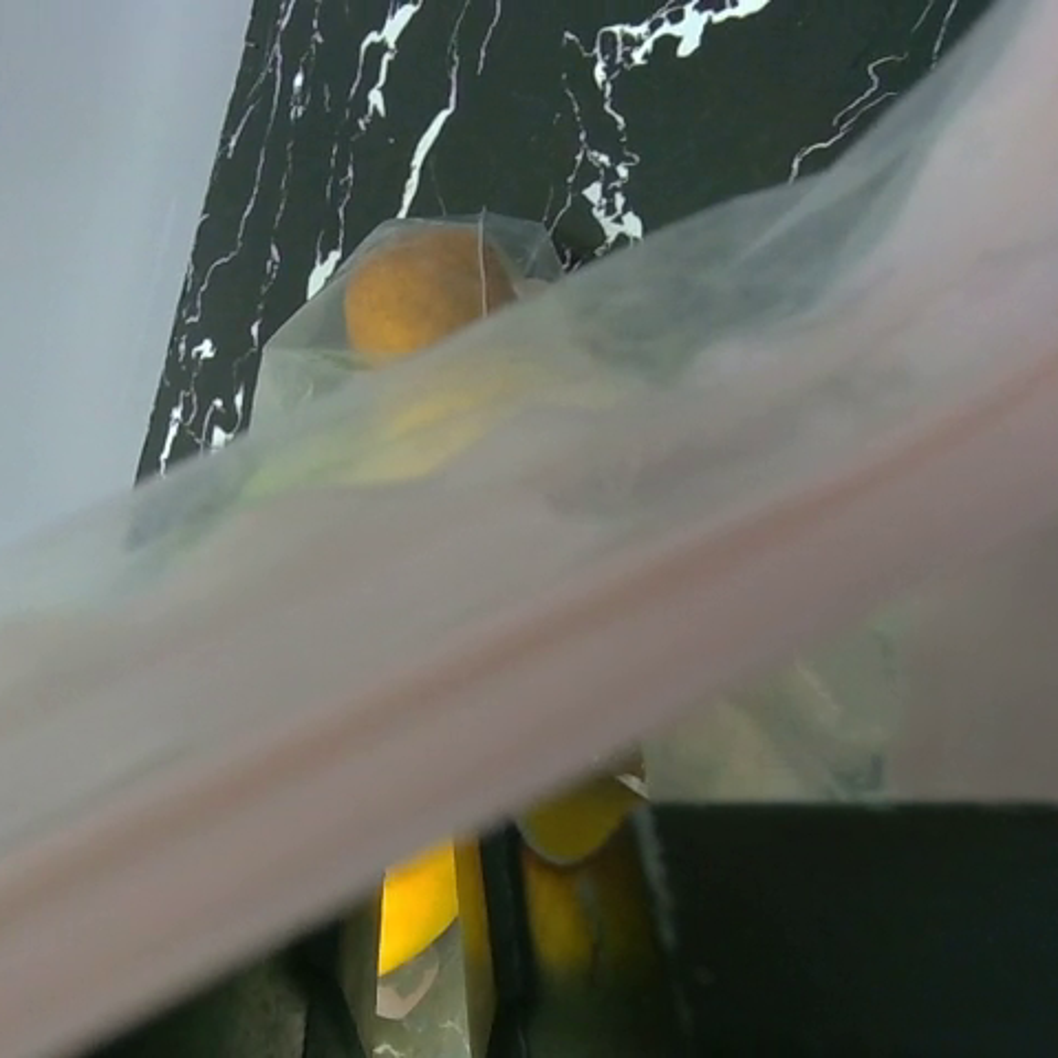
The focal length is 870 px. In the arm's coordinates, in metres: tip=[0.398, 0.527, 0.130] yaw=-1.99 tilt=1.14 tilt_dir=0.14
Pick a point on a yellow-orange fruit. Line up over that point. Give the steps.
Yellow-orange fruit: pixel (424, 285)
Where the gripper would land: (744, 613)
Offset right in the image ≈ -0.067 m
Offset up in the image ≈ 0.092 m
Image right, in the arm's axes = (cos(yaw), sin(yaw)) = (cos(-1.99), sin(-1.99)) = (-0.407, -0.913)
Image up, in the arm's axes = (-sin(yaw), cos(yaw)) = (0.913, -0.407)
Move = offset right × image right + offset up × image up = -0.067 × (-0.407, -0.913) + 0.092 × (0.913, -0.407) = (0.111, 0.024) m
Goal = tip + move = (0.398, 0.527) + (0.111, 0.024) = (0.509, 0.551) m
Distance to move = √(0.111² + 0.024²) = 0.114 m
Lined up already (within 0.02 m)? 0.114 ≥ 0.02, so no
